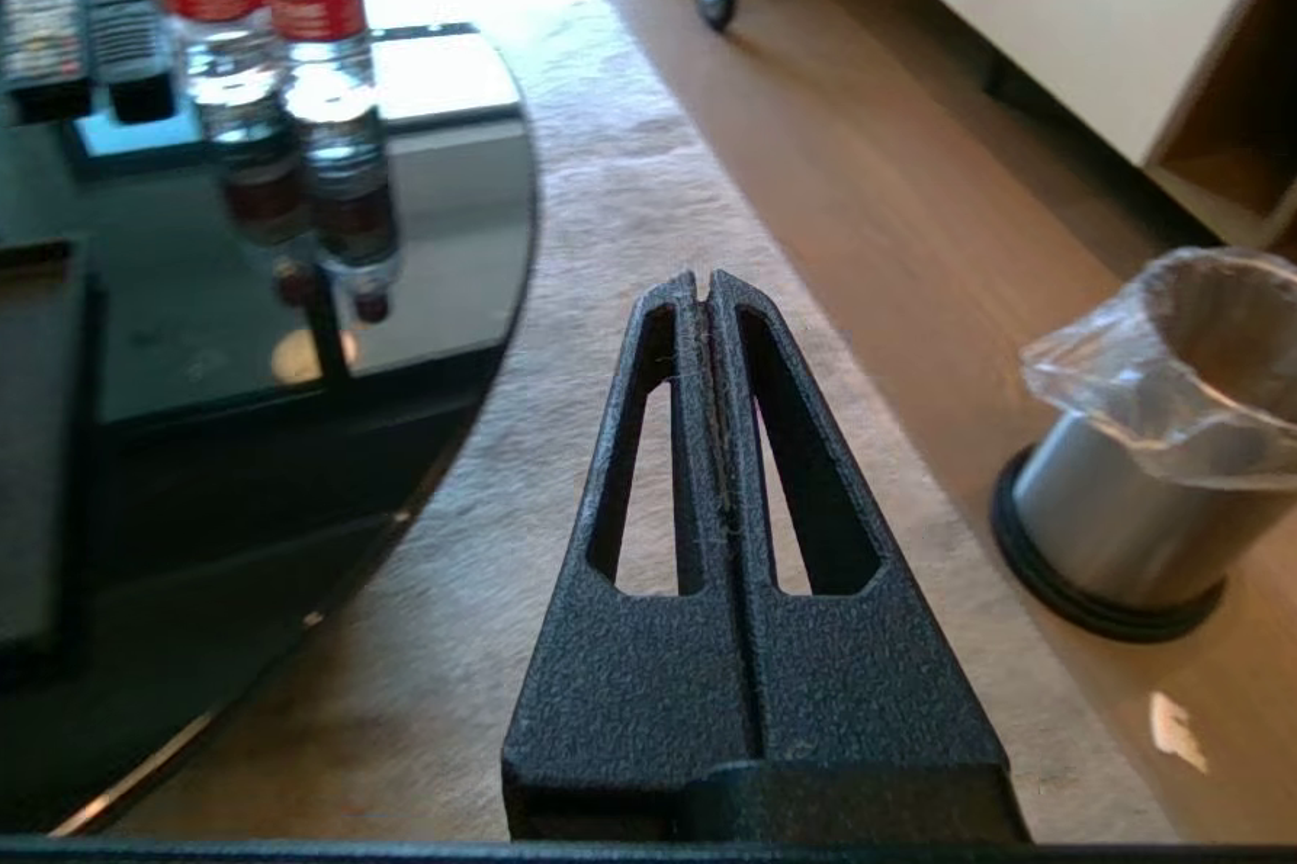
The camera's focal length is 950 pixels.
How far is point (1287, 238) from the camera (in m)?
1.104
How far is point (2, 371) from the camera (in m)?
0.472
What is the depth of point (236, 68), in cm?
62.7
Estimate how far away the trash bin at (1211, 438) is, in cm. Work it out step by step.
Physical span ≈ 23.2 cm
Opposite edges: (1095, 311), (1282, 516)
Span in pixels = √((1282 − 1095)² + (516 − 311)²) = 277 px
Distance = focal length × physical span / span in pixels = 950 × 23.2 / 277 = 79.6 cm
